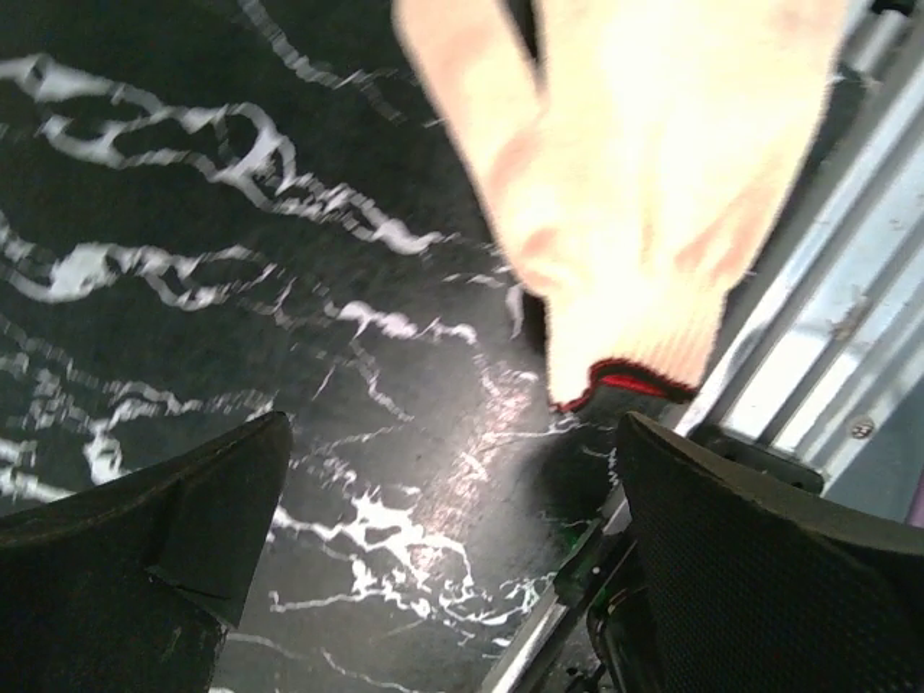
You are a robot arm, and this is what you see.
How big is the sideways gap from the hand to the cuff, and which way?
6.9 centimetres right

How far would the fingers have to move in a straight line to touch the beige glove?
10.9 centimetres

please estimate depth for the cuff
21.4 centimetres

